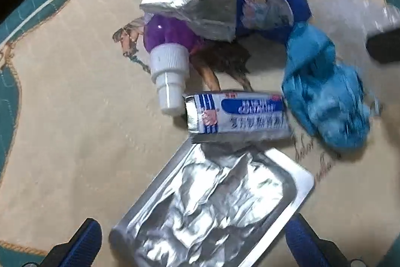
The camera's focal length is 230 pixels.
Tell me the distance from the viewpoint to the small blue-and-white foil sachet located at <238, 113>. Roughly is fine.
Approximately 11 cm
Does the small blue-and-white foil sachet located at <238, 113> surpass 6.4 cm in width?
Nope
